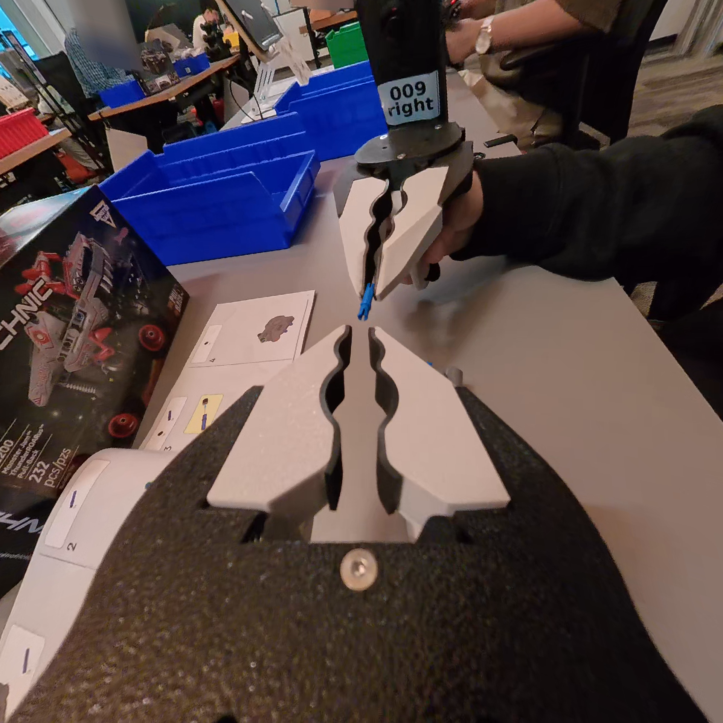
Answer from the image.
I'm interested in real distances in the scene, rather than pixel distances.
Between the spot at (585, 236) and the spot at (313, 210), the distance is 36.9 centimeters.
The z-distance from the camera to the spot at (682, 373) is 20.3 centimeters.
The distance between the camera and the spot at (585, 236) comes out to 25.1 centimeters.
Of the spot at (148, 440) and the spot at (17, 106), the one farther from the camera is the spot at (17, 106).
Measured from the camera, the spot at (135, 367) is 28.6 centimeters away.
